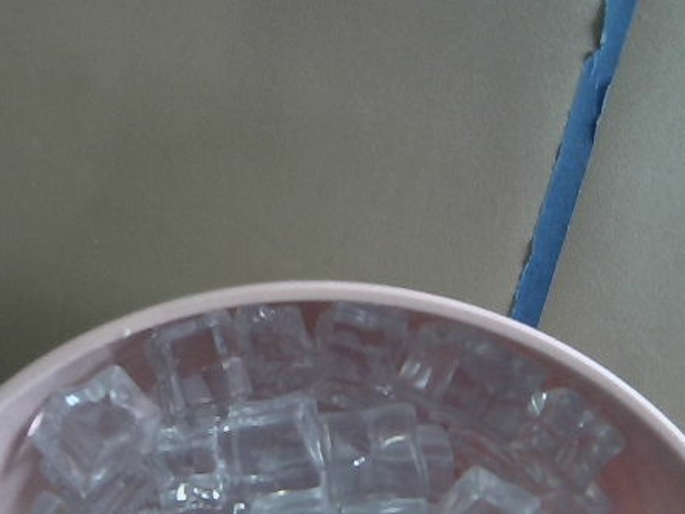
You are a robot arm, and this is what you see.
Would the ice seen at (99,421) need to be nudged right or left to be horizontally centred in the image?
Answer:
Right.
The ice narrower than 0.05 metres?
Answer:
Yes.
